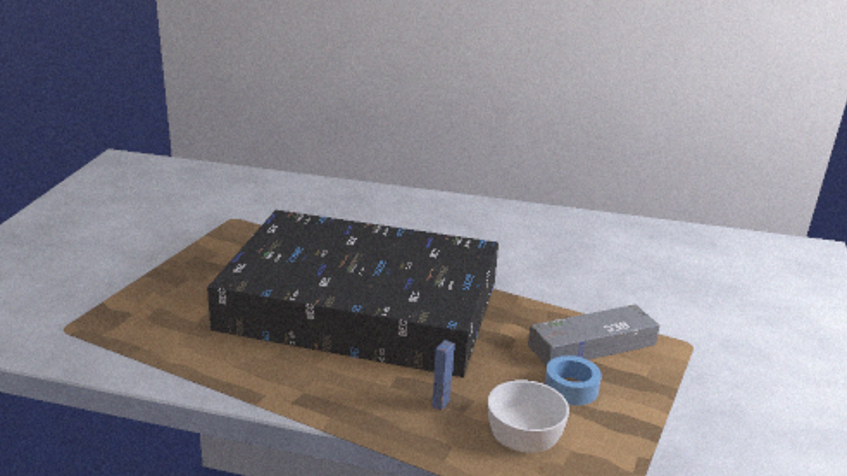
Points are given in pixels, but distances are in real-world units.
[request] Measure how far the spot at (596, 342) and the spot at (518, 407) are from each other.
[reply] 11 cm
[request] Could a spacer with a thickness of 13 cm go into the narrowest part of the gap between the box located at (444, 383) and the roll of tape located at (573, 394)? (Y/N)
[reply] N
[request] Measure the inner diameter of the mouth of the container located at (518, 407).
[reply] 6 cm
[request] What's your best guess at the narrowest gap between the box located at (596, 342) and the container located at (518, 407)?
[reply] 6 cm
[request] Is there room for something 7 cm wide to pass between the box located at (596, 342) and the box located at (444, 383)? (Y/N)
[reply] Y
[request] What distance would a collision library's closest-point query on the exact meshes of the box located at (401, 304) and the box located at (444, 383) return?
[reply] 3 cm
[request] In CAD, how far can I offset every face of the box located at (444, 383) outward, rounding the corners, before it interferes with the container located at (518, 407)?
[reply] 4 cm
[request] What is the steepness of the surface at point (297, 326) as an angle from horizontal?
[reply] 90°
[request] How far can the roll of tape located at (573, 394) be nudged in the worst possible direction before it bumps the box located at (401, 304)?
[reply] 7 cm
